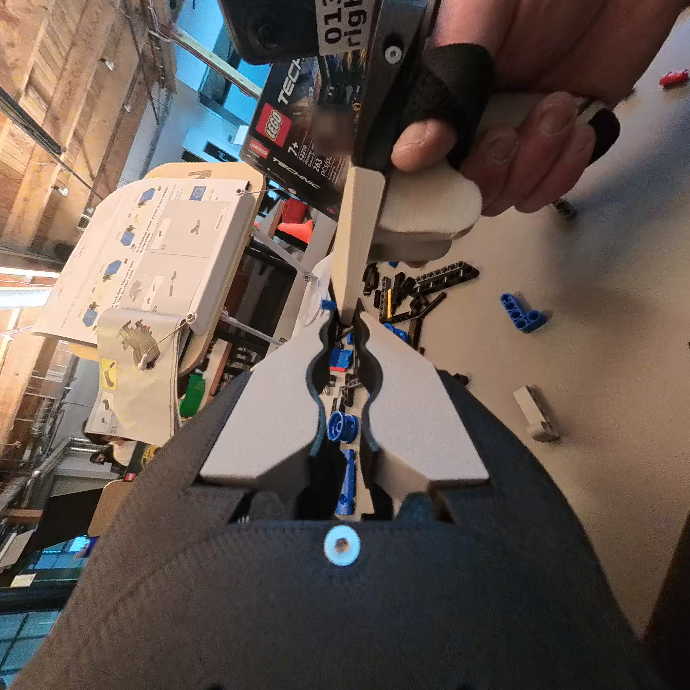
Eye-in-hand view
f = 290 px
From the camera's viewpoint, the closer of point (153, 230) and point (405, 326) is point (405, 326).
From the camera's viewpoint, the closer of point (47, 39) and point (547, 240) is point (547, 240).
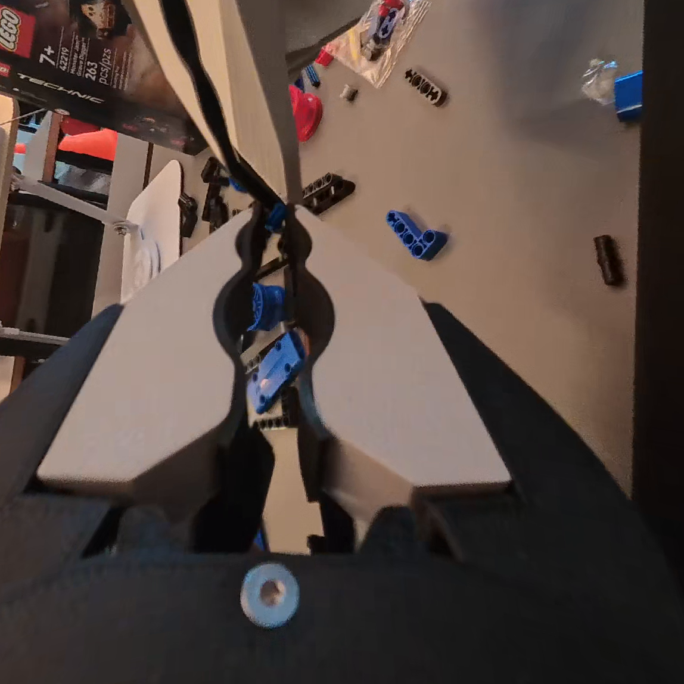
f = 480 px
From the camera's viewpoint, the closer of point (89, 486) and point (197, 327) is point (89, 486).
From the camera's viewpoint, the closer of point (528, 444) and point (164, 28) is point (528, 444).
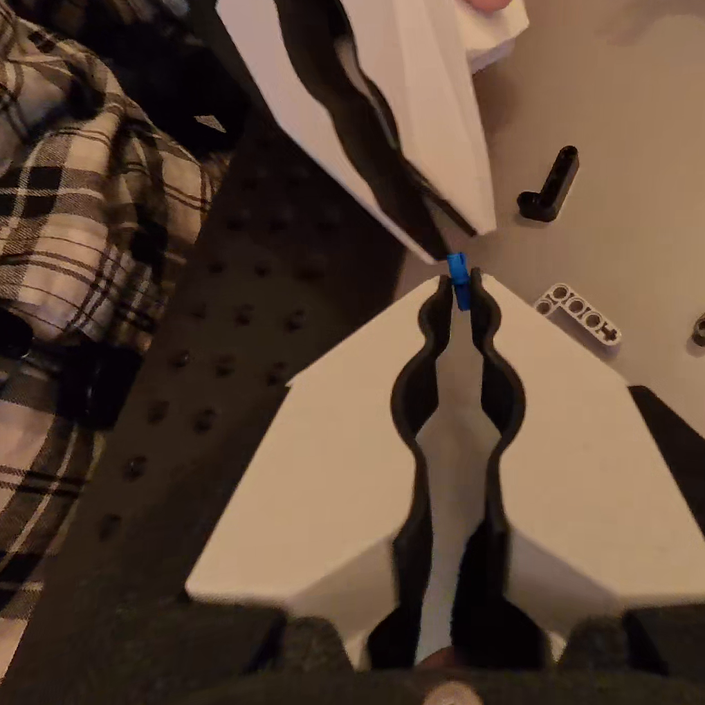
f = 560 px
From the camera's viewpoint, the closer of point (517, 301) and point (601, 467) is point (601, 467).
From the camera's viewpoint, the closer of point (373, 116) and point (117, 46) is point (373, 116).
